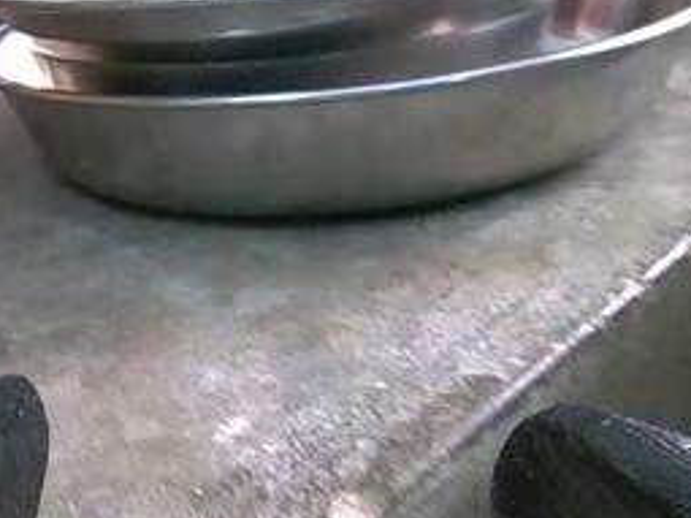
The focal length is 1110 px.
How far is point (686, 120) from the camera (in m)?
0.265
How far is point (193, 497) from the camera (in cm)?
15.4
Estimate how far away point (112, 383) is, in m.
0.186
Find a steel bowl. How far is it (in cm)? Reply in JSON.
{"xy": [494, 120], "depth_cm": 21.7}
